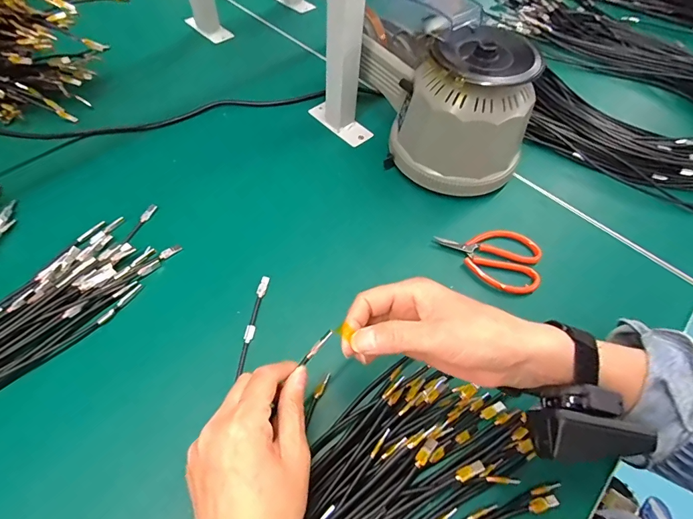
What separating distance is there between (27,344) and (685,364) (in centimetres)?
52.3

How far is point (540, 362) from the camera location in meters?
0.254

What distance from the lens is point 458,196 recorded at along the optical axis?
472mm

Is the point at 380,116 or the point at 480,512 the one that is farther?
the point at 380,116

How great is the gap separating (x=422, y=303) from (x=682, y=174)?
1.522 feet

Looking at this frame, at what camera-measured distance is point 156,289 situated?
0.395 metres

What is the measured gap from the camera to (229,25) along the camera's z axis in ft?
2.123

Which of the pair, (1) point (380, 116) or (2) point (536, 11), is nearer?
(1) point (380, 116)

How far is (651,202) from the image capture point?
1.581ft

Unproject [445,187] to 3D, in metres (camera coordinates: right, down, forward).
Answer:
(0.119, -0.088, 0.461)

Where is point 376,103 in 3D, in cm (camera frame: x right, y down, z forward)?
(4.4, -22.6, 54.3)

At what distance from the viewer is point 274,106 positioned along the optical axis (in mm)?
540

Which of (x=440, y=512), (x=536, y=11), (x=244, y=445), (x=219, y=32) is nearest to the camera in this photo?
(x=244, y=445)

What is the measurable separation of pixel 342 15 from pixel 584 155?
0.361 meters

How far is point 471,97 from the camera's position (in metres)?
0.388

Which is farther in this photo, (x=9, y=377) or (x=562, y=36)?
(x=562, y=36)

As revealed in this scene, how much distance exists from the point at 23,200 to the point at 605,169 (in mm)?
722

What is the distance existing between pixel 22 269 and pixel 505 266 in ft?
1.672

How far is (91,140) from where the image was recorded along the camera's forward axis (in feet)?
1.613

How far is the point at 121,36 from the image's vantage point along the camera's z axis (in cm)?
62.8

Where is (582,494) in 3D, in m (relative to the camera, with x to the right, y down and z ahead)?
(0.184, 0.181, 0.313)

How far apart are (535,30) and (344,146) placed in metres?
0.482

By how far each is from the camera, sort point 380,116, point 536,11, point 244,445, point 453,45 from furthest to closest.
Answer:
point 536,11
point 380,116
point 453,45
point 244,445
